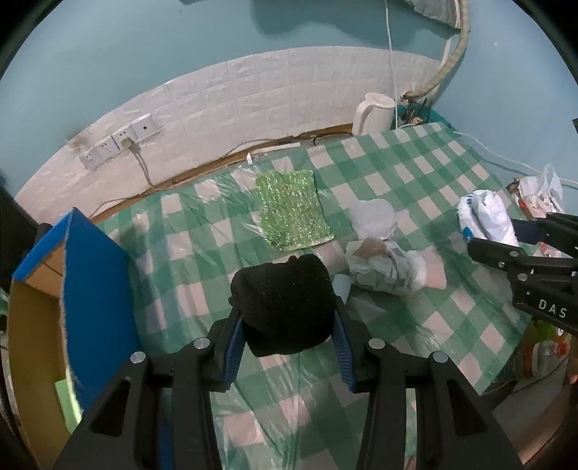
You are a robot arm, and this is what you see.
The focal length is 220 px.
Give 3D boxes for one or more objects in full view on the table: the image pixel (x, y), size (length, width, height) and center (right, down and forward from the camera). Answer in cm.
crumpled plastic bag: [374, 264], [12.8, 5.5, 3.9], [12.0, 3.4, 21.0] cm

